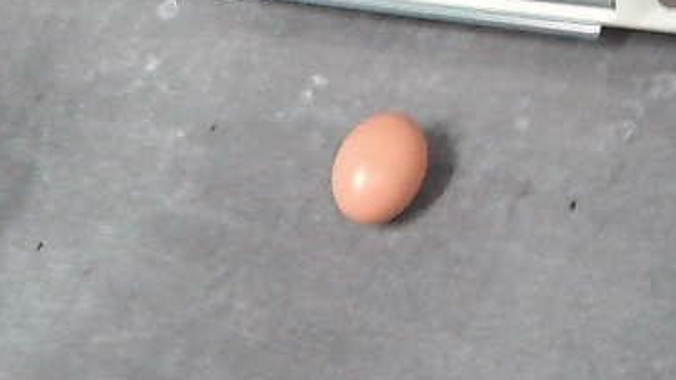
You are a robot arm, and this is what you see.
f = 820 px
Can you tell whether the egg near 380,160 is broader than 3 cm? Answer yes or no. yes
